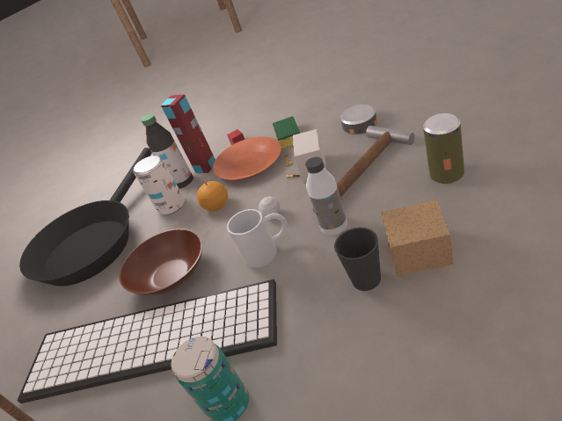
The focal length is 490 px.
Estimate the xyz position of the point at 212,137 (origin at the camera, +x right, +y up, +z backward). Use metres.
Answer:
(-0.184, 0.198, -1.340)

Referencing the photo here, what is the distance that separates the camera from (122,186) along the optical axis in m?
1.174

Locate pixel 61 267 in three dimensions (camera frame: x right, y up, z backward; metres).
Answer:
(-0.466, -0.121, -1.083)

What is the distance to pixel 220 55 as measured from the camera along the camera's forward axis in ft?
5.920

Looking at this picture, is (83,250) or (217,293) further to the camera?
(83,250)

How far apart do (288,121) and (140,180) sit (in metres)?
0.386

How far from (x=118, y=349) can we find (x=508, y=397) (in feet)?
1.976

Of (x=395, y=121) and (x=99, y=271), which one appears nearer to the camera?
(x=99, y=271)

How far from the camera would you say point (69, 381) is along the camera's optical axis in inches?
32.08

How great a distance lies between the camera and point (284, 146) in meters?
1.183

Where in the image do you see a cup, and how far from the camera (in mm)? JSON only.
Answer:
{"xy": [362, 266], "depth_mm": 737}

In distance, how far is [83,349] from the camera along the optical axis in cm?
85.8

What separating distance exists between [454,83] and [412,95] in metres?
0.108

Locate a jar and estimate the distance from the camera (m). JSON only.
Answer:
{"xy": [210, 380], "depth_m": 0.620}

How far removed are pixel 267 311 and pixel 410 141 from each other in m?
0.497

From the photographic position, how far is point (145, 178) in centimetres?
105.3

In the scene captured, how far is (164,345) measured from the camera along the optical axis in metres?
0.807

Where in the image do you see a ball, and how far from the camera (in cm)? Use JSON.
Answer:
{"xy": [269, 206], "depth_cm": 97.3}

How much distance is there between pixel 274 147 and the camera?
117.4 centimetres

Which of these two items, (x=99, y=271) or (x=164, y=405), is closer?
(x=164, y=405)

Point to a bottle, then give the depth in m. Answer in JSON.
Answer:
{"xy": [166, 150], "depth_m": 1.127}
